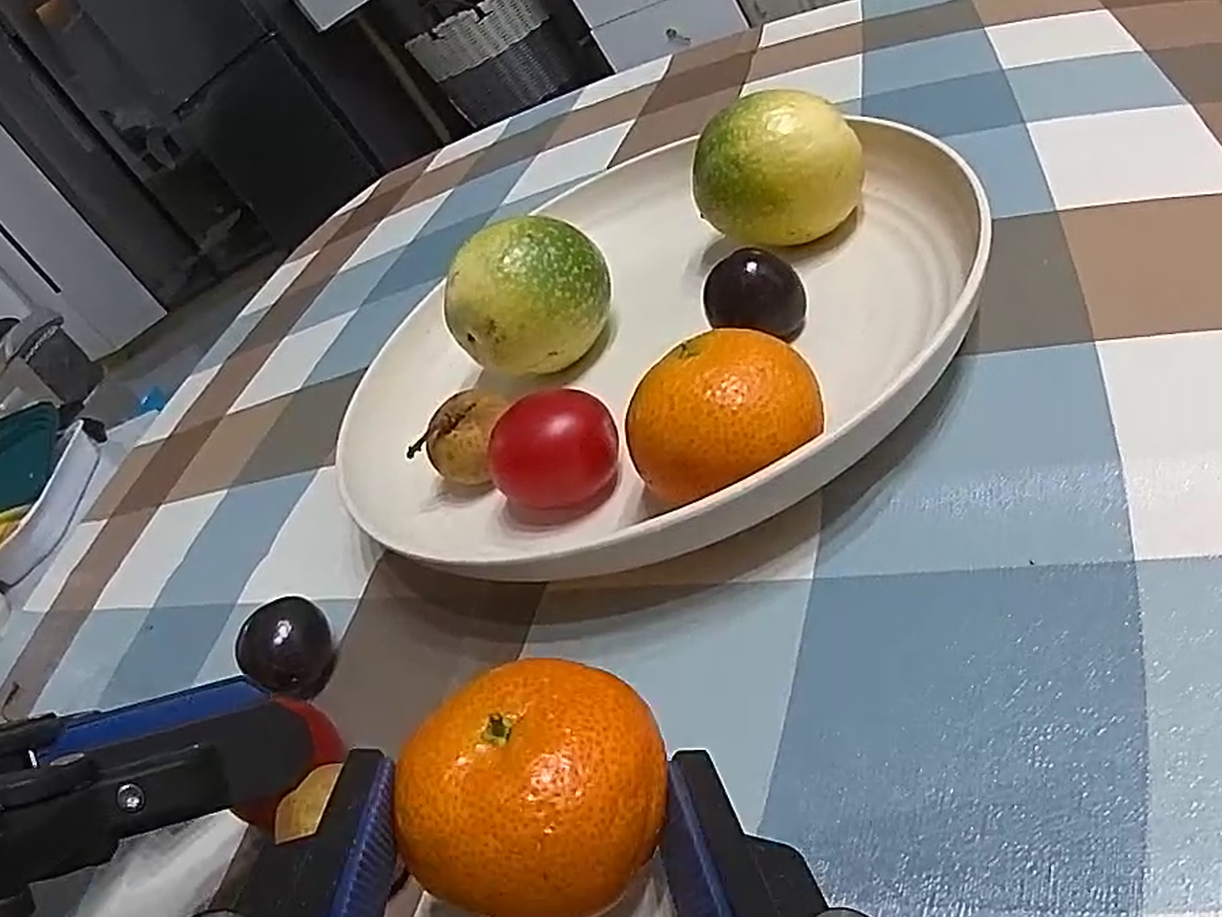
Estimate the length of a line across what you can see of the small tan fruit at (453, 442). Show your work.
Real span ≈ 2.5 cm
Endpoints: (445, 479), (467, 390)
Span in pixels = sqrt((467 - 445)^2 + (479 - 390)^2) = 92 px
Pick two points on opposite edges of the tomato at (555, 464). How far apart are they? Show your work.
Real span ≈ 2.8 cm
Endpoints: (546, 390), (561, 508)
Span in pixels = sqrt((561 - 546)^2 + (508 - 390)^2) = 119 px
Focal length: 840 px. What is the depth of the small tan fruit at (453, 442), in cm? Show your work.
Depth = focal length * real span / span in pixels = 840 * 2.5 / 92 = 22.8 cm
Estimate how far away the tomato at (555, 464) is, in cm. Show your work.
Depth = focal length * real span / span in pixels = 840 * 2.8 / 119 = 19.8 cm
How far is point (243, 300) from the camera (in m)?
2.677
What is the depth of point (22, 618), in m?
0.416
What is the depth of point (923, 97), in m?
0.270
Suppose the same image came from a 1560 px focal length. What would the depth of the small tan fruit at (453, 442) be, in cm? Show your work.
Depth = focal length * real span / span in pixels = 1560 * 2.5 / 92 = 42.4 cm
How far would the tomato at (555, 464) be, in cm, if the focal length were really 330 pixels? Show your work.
Depth = focal length * real span / span in pixels = 330 * 2.8 / 119 = 7.8 cm
